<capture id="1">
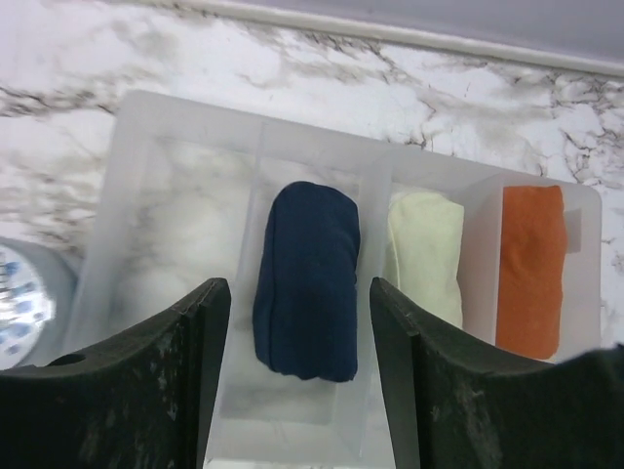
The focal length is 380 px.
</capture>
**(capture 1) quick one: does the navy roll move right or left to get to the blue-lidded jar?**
left

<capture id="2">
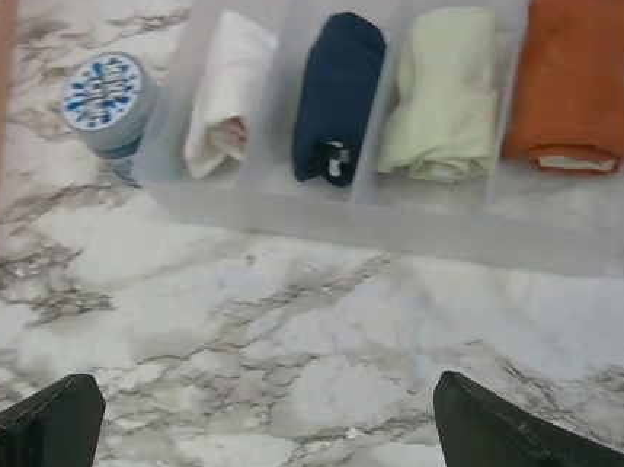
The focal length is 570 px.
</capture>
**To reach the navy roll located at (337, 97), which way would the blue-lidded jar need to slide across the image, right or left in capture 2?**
right

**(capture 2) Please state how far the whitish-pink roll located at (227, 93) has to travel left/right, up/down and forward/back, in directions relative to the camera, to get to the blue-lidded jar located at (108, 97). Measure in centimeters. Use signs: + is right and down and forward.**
[-7.8, 0.1, 0.5]

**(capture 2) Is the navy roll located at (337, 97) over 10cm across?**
no

